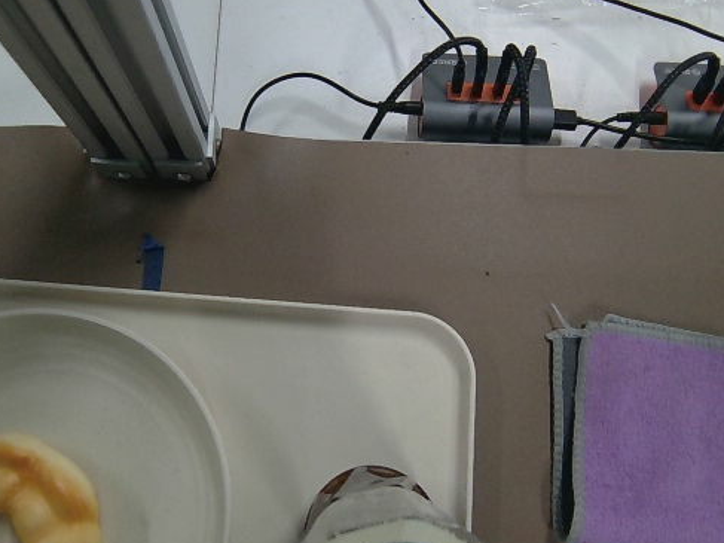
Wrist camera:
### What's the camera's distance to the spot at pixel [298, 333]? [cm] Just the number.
36.9

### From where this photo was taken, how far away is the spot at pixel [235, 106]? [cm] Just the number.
51.7

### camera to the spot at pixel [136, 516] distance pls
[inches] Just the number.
13.3

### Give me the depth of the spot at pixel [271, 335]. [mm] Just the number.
368

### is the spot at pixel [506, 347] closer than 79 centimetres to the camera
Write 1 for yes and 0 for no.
1

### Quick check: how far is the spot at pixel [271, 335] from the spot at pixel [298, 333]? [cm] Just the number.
1.4

